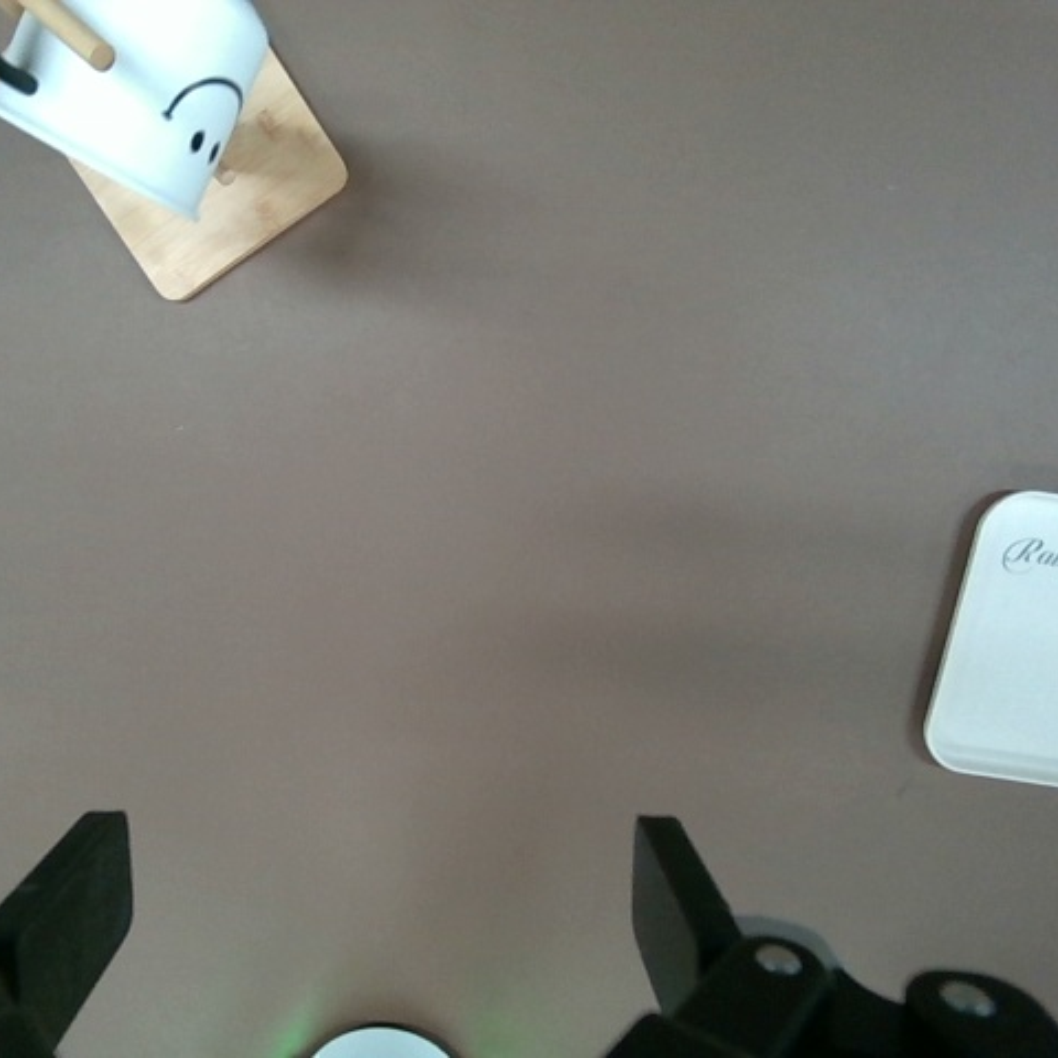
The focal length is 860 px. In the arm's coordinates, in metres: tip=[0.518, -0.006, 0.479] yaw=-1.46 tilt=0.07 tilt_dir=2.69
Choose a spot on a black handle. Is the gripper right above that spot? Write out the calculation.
Black handle: pixel (1, 67)
Where the gripper would land: (446, 527)
Offset right in the image ≈ -0.147 m
Offset up in the image ≈ 0.211 m
Image right, in the arm's axes = (cos(yaw), sin(yaw)) = (cos(-1.46), sin(-1.46)) = (0.111, -0.994)
Image up, in the arm's axes = (-sin(yaw), cos(yaw)) = (0.994, 0.111)
Move = offset right · image right + offset up · image up = -0.147 · (0.111, -0.994) + 0.211 · (0.994, 0.111) = (0.193, 0.170) m
Target = tip + move = (0.518, -0.006) + (0.193, 0.170) = (0.711, 0.164) m
Length of the move = √(0.193² + 0.170²) = 0.257 m
Lined up (within 0.02 m)? 0.257 ≥ 0.02, so no
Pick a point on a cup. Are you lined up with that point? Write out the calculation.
Cup: pixel (148, 120)
Where the gripper would land: (446, 527)
Offset right in the image ≈ -0.104 m
Offset up in the image ≈ 0.201 m
Image right, in the arm's axes = (cos(yaw), sin(yaw)) = (cos(-1.46), sin(-1.46)) = (0.111, -0.994)
Image up, in the arm's axes = (-sin(yaw), cos(yaw)) = (0.994, 0.111)
Move = offset right · image right + offset up · image up = -0.104 · (0.111, -0.994) + 0.201 · (0.994, 0.111) = (0.188, 0.126) m
Target = tip + move = (0.518, -0.006) + (0.188, 0.126) = (0.706, 0.120) m
Length of the move = √(0.188² + 0.126²) = 0.226 m
Lined up (within 0.02 m)? 0.226 ≥ 0.02, so no
